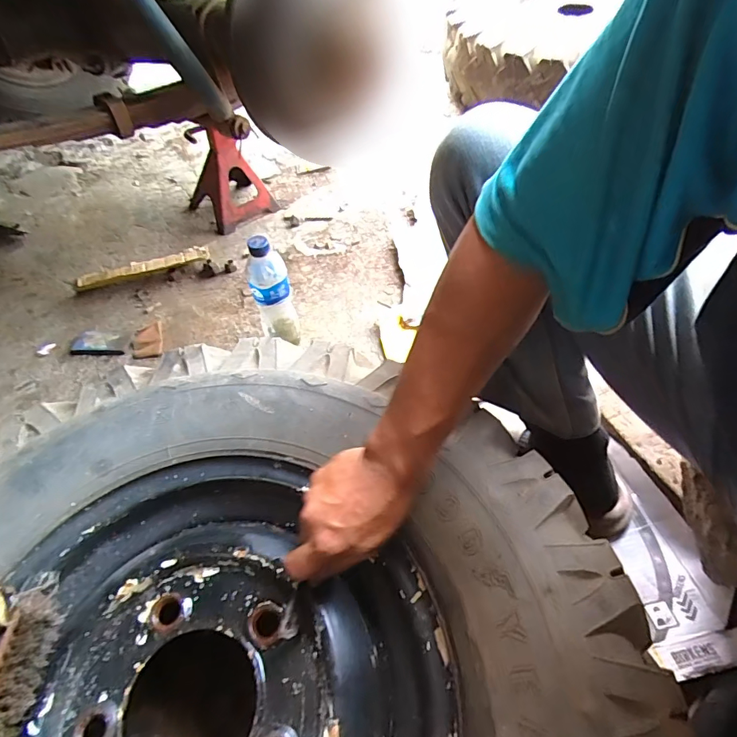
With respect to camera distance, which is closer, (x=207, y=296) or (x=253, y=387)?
(x=253, y=387)

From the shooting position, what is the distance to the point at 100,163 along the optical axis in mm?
1233

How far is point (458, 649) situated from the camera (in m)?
0.372

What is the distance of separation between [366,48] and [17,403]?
0.827 m

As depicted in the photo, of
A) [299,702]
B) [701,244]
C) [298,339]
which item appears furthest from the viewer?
[298,339]

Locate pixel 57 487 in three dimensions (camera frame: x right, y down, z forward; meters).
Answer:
(-0.321, 0.123, 0.466)

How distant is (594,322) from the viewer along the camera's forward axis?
0.317 metres

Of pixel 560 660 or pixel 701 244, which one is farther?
pixel 560 660

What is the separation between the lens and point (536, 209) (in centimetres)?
30.4

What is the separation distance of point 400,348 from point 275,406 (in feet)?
1.190

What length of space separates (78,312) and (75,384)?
0.185 metres

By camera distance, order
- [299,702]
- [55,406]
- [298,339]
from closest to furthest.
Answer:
[299,702] → [55,406] → [298,339]

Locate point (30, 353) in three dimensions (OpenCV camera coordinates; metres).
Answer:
(-0.632, -0.028, 0.845)

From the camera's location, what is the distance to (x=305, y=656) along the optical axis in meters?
0.404

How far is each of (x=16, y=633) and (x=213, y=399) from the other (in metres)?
0.264

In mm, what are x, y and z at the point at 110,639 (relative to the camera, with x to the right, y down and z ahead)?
(-237, 249, 415)

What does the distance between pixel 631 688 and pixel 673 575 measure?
272 millimetres

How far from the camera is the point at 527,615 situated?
0.365 meters

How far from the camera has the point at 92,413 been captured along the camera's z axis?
0.510m

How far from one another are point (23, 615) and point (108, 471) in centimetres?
13.8

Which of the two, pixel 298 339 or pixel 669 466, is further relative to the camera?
pixel 298 339

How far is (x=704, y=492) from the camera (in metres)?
0.490

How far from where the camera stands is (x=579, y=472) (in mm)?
584
